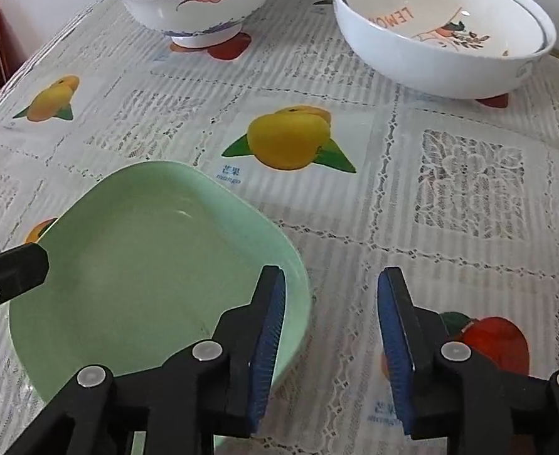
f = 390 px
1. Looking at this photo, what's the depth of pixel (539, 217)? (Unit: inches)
8.6 inches
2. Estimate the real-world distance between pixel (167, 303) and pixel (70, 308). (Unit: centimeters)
5.6 centimeters
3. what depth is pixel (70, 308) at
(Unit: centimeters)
18.6 centimeters
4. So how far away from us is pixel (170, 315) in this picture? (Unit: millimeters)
194 millimeters
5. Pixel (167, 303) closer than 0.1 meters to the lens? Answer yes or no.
no
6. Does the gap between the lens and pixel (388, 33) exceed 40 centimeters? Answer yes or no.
no
